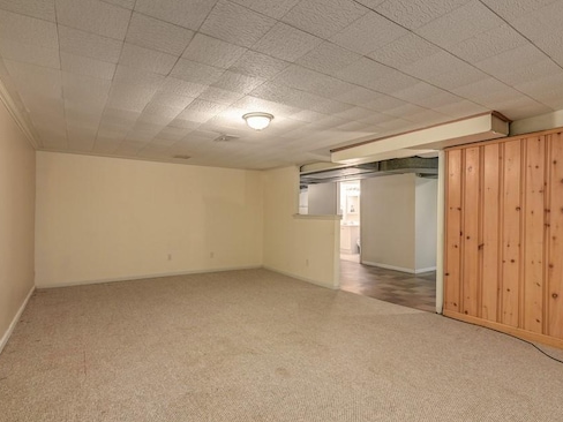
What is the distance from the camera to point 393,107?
9.88ft

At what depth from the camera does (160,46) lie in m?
1.95

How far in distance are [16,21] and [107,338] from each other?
2.70m

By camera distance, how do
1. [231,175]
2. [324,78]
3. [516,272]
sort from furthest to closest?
[231,175]
[516,272]
[324,78]

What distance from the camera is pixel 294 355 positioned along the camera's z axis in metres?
2.85

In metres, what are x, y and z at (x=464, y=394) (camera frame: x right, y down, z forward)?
(1.25, 1.26, 2.26)

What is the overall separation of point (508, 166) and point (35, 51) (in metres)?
4.21

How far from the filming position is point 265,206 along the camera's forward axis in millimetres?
7408

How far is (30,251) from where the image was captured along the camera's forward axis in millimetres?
4653

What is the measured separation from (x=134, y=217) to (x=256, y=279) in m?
2.55

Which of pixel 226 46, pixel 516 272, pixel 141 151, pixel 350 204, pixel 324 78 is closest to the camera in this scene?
pixel 226 46

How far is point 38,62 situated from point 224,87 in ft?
4.09

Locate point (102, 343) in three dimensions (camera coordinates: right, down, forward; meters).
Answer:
(-1.70, 1.25, 3.04)

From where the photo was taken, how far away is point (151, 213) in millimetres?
6158

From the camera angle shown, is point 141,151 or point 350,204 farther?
point 350,204

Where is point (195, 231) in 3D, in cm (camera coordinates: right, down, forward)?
(-177, 41, 665)

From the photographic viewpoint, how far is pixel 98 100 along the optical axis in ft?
9.38

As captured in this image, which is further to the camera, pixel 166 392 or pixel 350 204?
pixel 350 204

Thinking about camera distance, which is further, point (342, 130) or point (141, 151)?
point (141, 151)

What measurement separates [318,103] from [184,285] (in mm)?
3988

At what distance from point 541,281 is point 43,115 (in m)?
5.28

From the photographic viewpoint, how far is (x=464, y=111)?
10.2 ft

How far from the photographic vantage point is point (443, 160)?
13.3 feet
